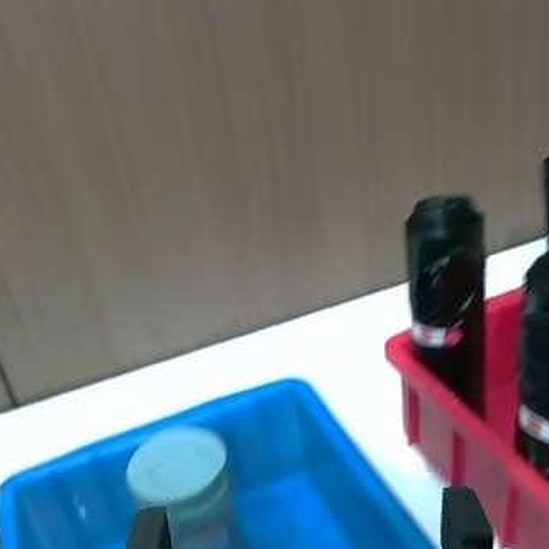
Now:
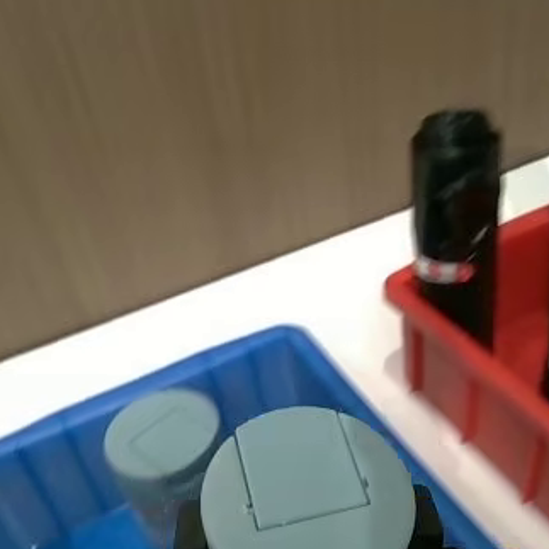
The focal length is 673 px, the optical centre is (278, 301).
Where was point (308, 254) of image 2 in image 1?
[326, 314]
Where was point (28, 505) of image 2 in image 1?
[57, 524]
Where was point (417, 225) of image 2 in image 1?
[411, 294]
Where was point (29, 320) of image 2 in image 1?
[70, 363]
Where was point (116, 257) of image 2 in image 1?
[150, 310]
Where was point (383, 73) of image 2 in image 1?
[398, 155]
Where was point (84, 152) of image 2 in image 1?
[127, 217]
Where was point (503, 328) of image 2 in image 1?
[493, 389]
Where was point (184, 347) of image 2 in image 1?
[206, 395]
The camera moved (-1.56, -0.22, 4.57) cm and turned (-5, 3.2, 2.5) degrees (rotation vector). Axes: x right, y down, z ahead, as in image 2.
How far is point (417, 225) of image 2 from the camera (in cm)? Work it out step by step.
Same point in image 1: (411, 294)
Lens distortion: small
Without the rotation = (411, 294) rotated by (5, -3.2, -2.5) degrees = (371, 230)
Parallax in x = 371 - 417 = -46 px
Pixels from centre = 371 - 278 = 93 px
Depth = (focal length × move right - pixels from centre × move ahead) / parallax = (673 × (-1.56) - 93 × 4.57) / (-46) = (-1049.88 - 425.01) / (-46) = -1474.89 / (-46) = 32.1 cm
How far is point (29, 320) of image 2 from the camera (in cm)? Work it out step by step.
Same point in image 1: (70, 363)
Lens distortion: small
Without the rotation = (70, 363) rotated by (5, -3.2, -2.5) degrees = (31, 315)
Parallax in y = 315 - 320 = -5 px, too small to triangulate
Depth by eye ≈ 46.6 cm
